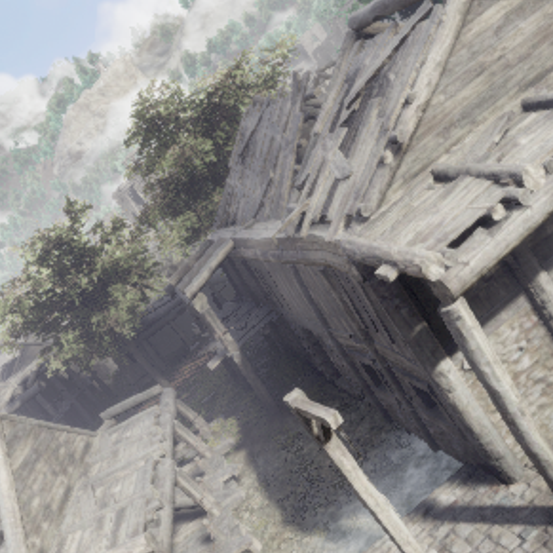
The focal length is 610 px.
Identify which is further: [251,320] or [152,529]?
[251,320]

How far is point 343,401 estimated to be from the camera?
20.5 metres

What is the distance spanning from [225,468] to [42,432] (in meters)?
5.90

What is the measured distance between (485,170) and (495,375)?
11.4ft

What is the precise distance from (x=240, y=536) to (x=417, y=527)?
15.3ft

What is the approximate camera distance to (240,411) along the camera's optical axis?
74.5 ft

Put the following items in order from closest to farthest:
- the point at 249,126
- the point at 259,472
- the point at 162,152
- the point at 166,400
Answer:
the point at 259,472
the point at 166,400
the point at 249,126
the point at 162,152

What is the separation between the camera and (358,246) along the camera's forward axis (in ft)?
36.6

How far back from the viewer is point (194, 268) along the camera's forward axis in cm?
2232

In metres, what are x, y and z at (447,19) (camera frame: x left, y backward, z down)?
(-3.02, -11.67, -4.56)

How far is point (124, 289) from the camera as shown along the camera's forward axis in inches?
1138

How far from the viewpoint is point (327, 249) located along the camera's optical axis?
12.8 metres

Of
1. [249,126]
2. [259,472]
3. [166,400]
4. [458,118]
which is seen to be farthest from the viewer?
[249,126]

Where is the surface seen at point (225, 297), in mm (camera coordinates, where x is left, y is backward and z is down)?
(3692, -41830, 1578)

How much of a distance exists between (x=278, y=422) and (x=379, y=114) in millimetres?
12125

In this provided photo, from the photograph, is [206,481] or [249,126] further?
[249,126]

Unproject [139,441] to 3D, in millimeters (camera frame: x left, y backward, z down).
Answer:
(4179, -17749, 5031)

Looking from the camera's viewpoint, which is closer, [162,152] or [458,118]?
[458,118]

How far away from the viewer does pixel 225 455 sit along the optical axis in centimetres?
2113

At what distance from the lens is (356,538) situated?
15182 mm

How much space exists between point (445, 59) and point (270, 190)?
28.3 ft

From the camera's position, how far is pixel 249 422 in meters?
21.5

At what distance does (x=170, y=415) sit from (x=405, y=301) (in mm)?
11353
